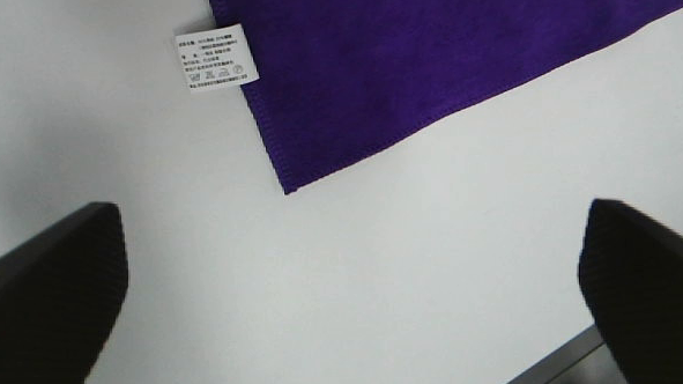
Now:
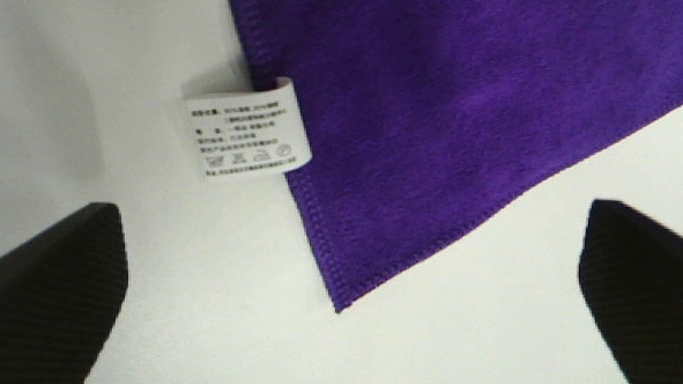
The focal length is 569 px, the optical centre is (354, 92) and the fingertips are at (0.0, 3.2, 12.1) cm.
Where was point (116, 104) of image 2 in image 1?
[134, 39]
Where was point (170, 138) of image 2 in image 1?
[167, 63]
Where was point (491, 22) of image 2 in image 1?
out of view
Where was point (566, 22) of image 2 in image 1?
out of view
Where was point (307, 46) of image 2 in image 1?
[253, 6]
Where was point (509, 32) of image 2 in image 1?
[401, 4]
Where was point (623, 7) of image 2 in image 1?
out of view
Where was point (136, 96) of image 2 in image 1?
[146, 34]
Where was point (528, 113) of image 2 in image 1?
[423, 60]
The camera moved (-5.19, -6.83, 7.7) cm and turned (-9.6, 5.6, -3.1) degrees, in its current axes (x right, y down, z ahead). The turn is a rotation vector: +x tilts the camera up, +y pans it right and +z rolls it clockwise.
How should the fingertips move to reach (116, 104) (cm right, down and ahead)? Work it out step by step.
Match in image 1: (134, 39)
Lens distortion: small
Corrected for the turn = (134, 39) rotated by (9.6, -5.6, 3.1) degrees = (65, -79)
Disparity in y = -79 - 104 = -183 px
Pixels from centre = -79 - 92 = -171 px
Depth = (focal length · move down - pixels from centre · move ahead) / disparity = (569 · (-6.83) - (-171) · 7.7) / (-183) = (-3886.27 - (-1316.7)) / (-183) = -2569.57 / (-183) = 14.0 cm
Right of the camera = (x - centre x) · depth / focal length = (116 - 354) · 14.0 / 569 = -5.9 cm
Down from the camera = (y - centre y) · depth / focal length = (104 - 92) · 14.0 / 569 = 0.3 cm
Offset = (right, down, depth) - fingertips = (-5.9, 0.3, 14.0) - (0.0, 3.2, 12.1) = (-5.9, -2.9, 1.9) cm
Between the fingers? no
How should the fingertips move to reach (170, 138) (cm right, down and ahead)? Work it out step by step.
Match in image 1: (167, 63)
Lens distortion: small
Corrected for the turn = (167, 63) rotated by (9.6, -5.6, 3.1) degrees = (102, -50)
Disparity in y = -50 - 138 = -188 px
Pixels from centre = -50 - 92 = -142 px
Depth = (focal length · move down - pixels from centre · move ahead) / disparity = (569 · (-6.83) - (-142) · 7.7) / (-188) = (-3886.27 - (-1093.4)) / (-188) = -2792.87 / (-188) = 14.9 cm
Right of the camera = (x - centre x) · depth / focal length = (170 - 354) · 14.9 / 569 = -4.8 cm
Down from the camera = (y - centre y) · depth / focal length = (138 - 92) · 14.9 / 569 = 1.2 cm
Offset = (right, down, depth) - fingertips = (-4.8, 1.2, 14.9) - (0.0, 3.2, 12.1) = (-4.8, -2.0, 2.8) cm
Between the fingers? no
